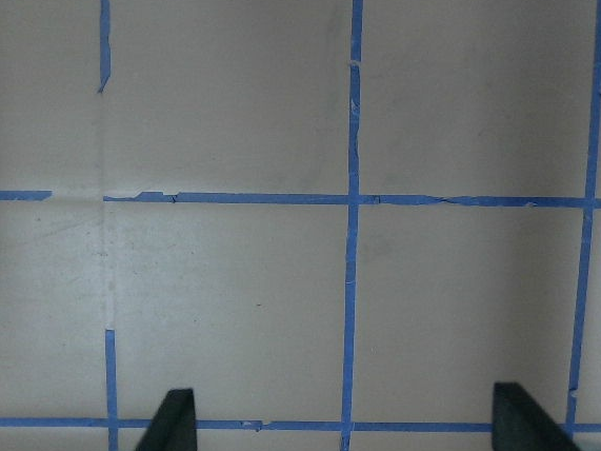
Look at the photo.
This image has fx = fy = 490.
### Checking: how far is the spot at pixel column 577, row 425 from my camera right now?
About 51 centimeters

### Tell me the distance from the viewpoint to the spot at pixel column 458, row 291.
About 49 centimeters

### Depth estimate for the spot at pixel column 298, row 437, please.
About 51 centimeters

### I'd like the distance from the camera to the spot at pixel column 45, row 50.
About 46 centimeters

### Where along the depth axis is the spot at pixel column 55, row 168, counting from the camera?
About 48 centimeters

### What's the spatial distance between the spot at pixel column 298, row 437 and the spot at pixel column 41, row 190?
About 36 centimeters

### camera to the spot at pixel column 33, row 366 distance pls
About 50 centimeters

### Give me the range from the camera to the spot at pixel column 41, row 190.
About 48 centimeters

